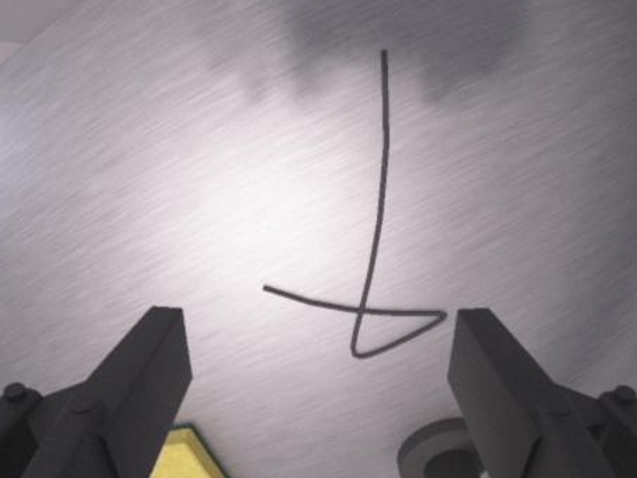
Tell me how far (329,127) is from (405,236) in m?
0.093

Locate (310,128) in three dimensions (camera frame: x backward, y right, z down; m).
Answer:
(-0.277, -0.006, -0.072)

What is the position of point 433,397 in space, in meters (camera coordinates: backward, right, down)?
(-0.347, 0.097, 0.136)

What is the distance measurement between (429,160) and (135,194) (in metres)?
0.206

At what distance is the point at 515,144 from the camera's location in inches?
11.07

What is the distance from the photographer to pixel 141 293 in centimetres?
31.3

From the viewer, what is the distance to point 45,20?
69.8 centimetres

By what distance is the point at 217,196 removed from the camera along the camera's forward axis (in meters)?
0.291

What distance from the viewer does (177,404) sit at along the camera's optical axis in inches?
3.91

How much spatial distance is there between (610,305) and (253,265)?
309 millimetres

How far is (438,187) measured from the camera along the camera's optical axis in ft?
0.953

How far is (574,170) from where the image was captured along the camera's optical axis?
11.31 inches

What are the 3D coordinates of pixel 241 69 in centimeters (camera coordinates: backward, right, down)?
(-26.5, -5.1, -10.9)

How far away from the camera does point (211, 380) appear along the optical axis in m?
0.338

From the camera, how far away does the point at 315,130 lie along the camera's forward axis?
0.278 meters
